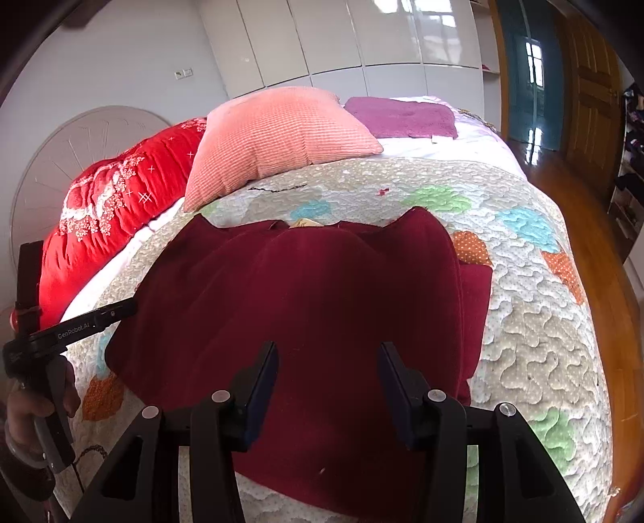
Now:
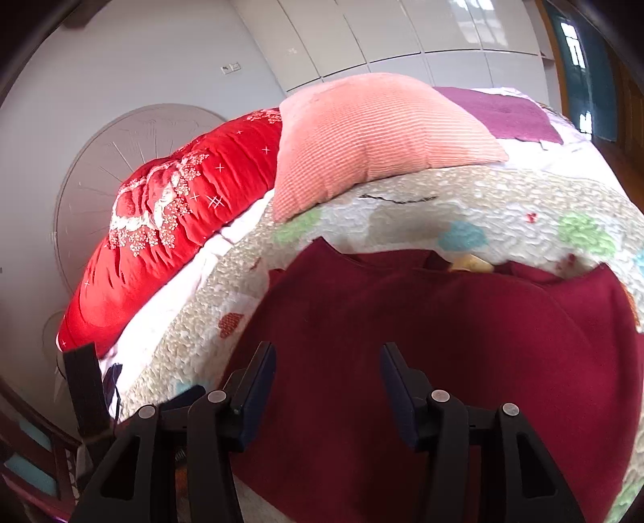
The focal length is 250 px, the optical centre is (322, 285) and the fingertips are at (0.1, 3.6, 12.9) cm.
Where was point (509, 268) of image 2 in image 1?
[336, 225]
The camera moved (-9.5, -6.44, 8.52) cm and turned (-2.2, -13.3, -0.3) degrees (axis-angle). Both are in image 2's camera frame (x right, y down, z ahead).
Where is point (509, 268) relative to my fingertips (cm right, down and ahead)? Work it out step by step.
Match in image 1: (336, 225)
Lens distortion: too large to triangulate
Depth by eye ≈ 19.0 cm
Right of the camera ≈ 17.9 cm
Down from the camera ≈ -1.6 cm
From the fingertips = (right, down, depth) - fingertips = (17.9, -1.6, 19.0) - (0.1, 3.6, 12.9) = (17.8, -5.2, 6.1) cm
If I closed now, would that point be between the fingertips? no
